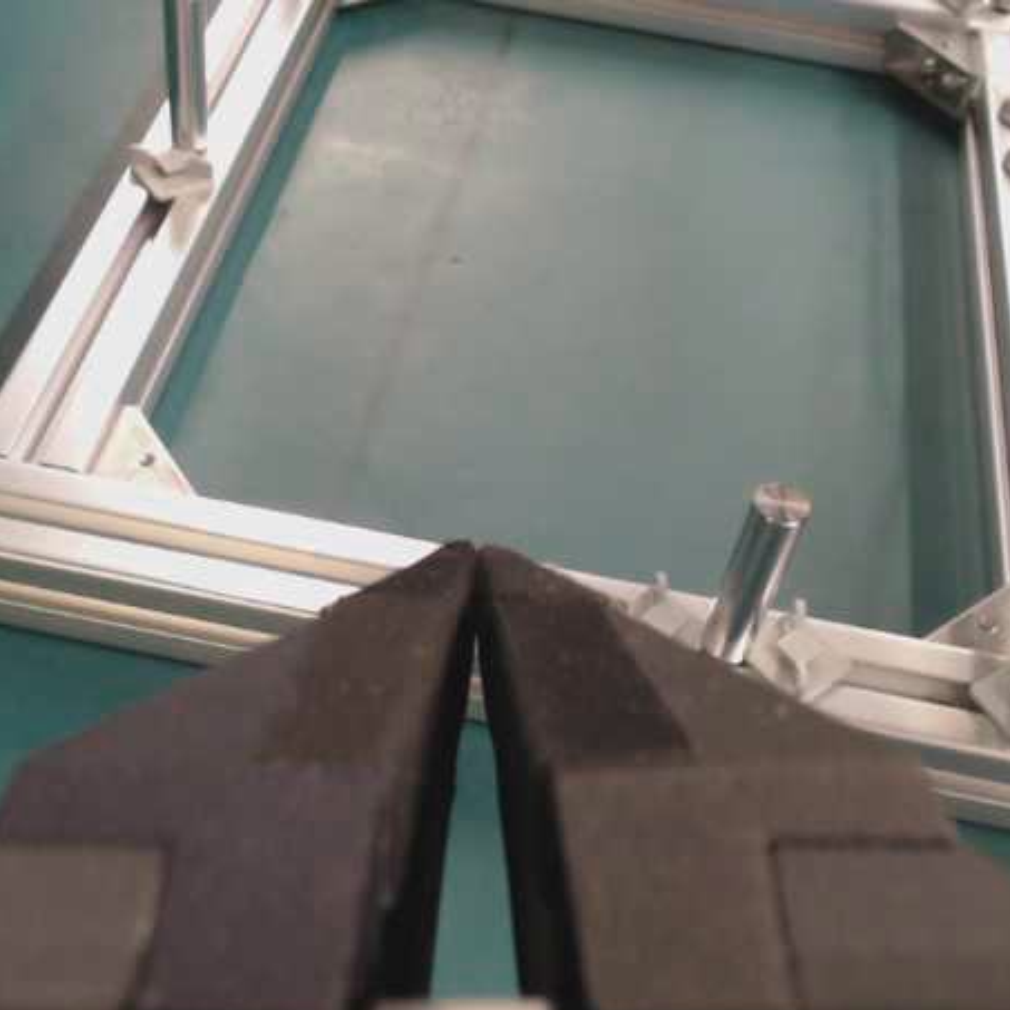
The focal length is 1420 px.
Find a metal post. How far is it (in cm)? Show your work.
Position in the image: (777, 513)
Opposite edges: (729, 561), (781, 582)
Size in pixels = √((781 − 729)² + (582 − 561)²) = 56 px
True size ≈ 1.2 cm
Distance = focal length × true size ÷ size in pixels = 1420 × 1.2 ÷ 56 = 30.4 cm
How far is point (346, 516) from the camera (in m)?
0.388
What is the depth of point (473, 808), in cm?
33.1
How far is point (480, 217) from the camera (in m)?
0.479
